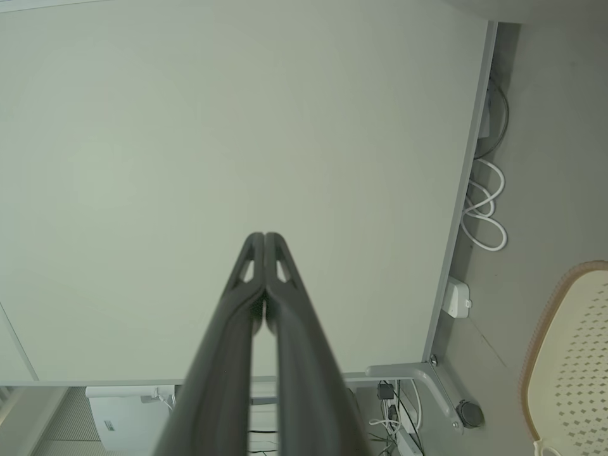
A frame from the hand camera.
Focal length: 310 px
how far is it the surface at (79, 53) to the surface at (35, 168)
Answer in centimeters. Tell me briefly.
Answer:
The estimated distance from the surface at (35, 168) to the surface at (79, 53) is 26 centimeters.
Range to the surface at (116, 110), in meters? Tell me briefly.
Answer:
Relative to the camera, the surface at (116, 110) sits at a depth of 0.56 meters.
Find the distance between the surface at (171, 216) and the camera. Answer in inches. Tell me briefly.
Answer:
The surface at (171, 216) sits 26 inches from the camera.
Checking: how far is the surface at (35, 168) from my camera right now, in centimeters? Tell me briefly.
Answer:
In this image, the depth of the surface at (35, 168) is roughly 57 centimeters.
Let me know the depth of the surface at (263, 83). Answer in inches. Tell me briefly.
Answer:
From the lens, the surface at (263, 83) is about 23 inches away.
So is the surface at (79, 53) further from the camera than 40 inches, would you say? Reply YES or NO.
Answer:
NO.
